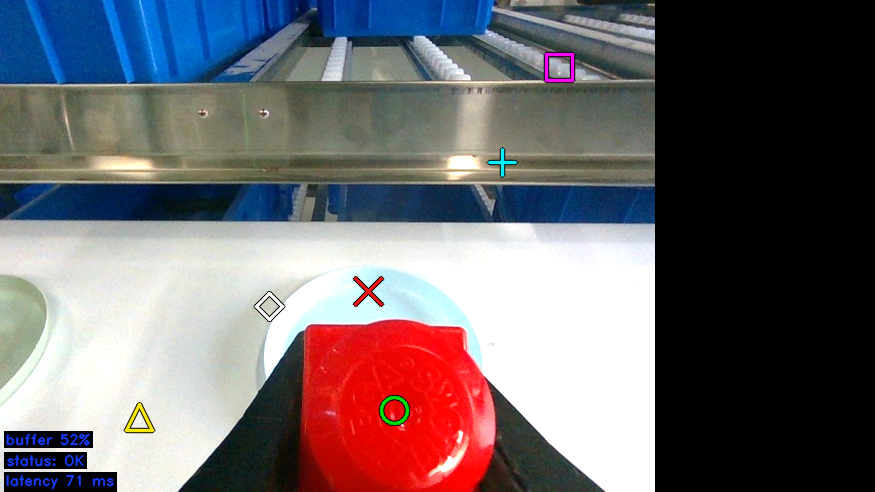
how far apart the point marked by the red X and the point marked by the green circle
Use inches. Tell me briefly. Close to 13.9 in.
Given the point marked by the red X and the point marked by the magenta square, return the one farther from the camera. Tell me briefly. My answer is the point marked by the magenta square.
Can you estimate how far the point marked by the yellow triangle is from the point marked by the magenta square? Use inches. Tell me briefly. Straight line: 23.8 in.
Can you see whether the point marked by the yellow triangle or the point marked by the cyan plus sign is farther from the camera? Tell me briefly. It would be the point marked by the cyan plus sign.
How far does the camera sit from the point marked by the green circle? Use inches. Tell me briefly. Looks like 2.5 in.
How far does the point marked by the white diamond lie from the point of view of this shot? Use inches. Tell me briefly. 16.2 in or so.
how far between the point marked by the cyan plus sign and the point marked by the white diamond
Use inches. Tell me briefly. 10.7 in or so.
